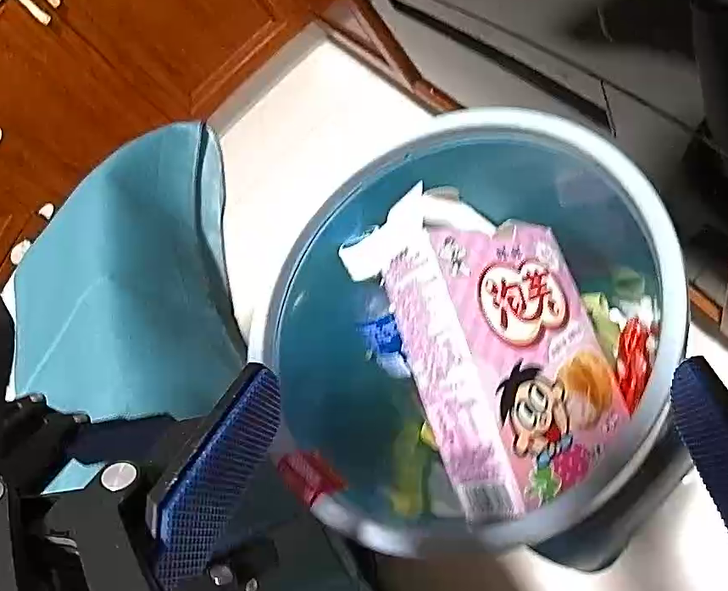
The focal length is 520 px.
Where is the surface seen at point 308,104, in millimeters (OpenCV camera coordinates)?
(-141, -433, 1148)

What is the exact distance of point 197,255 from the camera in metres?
0.435

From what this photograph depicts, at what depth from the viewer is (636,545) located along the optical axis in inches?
19.64

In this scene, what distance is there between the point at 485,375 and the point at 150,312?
0.222 metres

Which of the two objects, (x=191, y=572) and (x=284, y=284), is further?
(x=284, y=284)

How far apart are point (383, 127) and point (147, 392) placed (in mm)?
818

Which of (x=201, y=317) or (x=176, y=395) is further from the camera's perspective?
(x=201, y=317)

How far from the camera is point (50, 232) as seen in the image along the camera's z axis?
0.444 m

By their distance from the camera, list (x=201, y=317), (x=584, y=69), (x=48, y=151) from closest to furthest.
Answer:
(x=584, y=69)
(x=201, y=317)
(x=48, y=151)

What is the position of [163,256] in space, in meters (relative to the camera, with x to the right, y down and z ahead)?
(-0.159, -0.026, 0.390)

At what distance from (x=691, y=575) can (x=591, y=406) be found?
0.390 metres

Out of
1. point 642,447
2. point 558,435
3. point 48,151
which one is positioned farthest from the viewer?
point 48,151

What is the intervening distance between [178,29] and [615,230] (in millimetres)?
1106

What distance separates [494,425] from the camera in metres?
0.235

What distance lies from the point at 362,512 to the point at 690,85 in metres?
0.277

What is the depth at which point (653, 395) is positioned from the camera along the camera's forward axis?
17.7cm

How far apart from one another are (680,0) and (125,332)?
0.357 meters

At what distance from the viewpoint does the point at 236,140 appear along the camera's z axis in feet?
4.069

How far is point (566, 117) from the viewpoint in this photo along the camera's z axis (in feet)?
1.343

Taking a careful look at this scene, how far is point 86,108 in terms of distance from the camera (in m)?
1.042

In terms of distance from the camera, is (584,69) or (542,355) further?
(584,69)

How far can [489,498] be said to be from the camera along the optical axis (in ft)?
0.773

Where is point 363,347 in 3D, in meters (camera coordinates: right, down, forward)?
(-0.001, 0.038, 0.378)
